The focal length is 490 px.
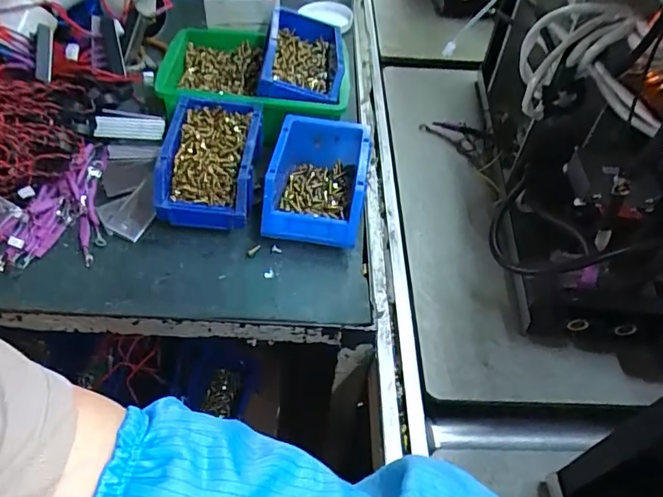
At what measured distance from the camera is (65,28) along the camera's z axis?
2.269ft

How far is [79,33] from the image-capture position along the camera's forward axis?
685mm

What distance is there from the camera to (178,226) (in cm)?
55.2

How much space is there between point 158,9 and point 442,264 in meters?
0.588

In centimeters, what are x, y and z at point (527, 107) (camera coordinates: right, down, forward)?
(20.6, -14.8, 52.2)

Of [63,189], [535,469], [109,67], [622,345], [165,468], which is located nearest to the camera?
[165,468]

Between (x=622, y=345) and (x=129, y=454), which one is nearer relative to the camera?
(x=129, y=454)

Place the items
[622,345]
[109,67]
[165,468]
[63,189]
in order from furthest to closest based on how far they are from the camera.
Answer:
[109,67] > [63,189] > [622,345] > [165,468]

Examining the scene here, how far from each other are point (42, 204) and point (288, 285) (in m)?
0.299

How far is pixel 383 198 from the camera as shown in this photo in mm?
671

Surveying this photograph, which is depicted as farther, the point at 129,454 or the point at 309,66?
the point at 309,66

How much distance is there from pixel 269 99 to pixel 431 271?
293 mm

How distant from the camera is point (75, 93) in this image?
0.649m

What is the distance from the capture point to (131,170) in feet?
1.961

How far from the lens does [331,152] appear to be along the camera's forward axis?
62.1 cm

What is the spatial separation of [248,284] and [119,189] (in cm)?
20.4

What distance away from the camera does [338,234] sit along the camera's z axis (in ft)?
1.792

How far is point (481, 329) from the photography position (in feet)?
1.786

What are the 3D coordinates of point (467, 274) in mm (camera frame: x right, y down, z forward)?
(168, 33, 612)

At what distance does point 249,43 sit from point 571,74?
17.58 inches

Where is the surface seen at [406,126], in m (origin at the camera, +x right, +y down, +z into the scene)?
(0.124, -0.202, 0.814)

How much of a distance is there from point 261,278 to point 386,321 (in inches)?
5.67

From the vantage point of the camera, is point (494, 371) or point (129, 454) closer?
point (129, 454)
